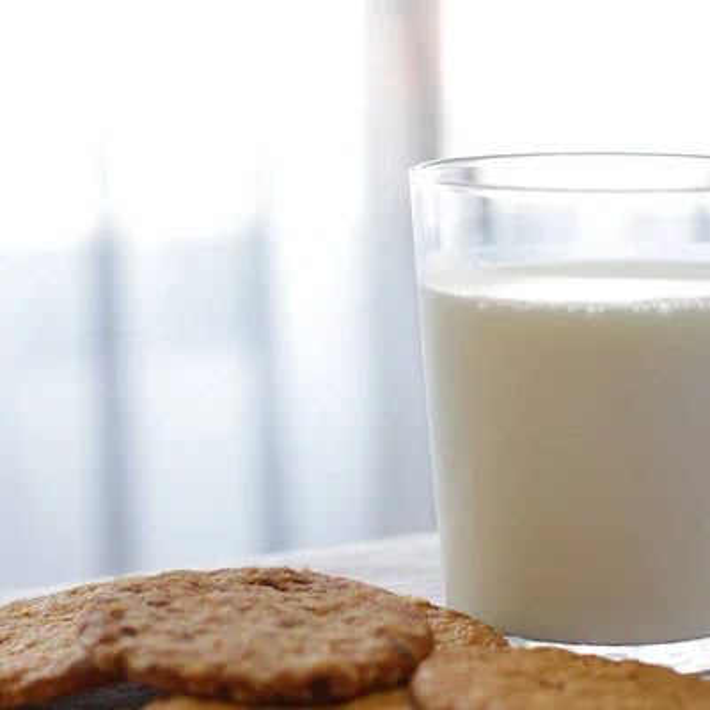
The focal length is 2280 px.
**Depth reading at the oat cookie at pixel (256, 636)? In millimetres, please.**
Roughly 438 mm

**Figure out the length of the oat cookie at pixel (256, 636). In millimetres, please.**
Roughly 67 mm

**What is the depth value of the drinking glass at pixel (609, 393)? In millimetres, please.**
Roughly 468 mm

